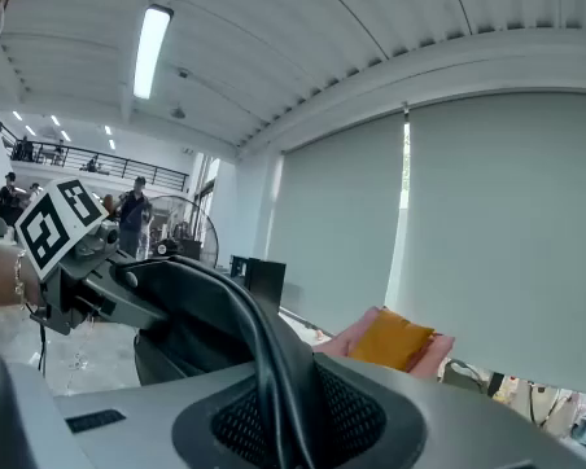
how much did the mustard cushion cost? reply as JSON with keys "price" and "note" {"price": null, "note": "can't tell the price from a photo"}
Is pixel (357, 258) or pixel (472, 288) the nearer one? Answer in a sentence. The nearer one is pixel (472, 288).
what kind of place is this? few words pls large indoor workspace with a mezzanine
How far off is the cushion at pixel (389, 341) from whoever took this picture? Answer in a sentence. It's 0.87 m away.
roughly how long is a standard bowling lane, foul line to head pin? It's about 18.3 m (60 ft) from the foul line to the head pin.
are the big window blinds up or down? They're pulled down, with just a narrow gap between them.
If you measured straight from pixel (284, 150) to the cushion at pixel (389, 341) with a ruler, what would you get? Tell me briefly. Approximately 2.79 m.
